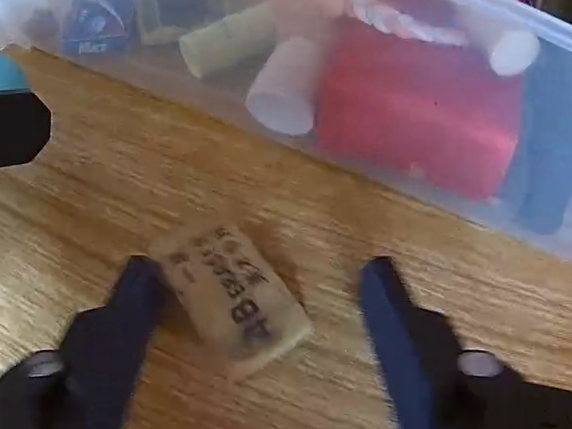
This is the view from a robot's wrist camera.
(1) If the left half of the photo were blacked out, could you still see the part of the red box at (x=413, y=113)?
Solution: yes
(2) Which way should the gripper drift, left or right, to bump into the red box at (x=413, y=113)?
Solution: right
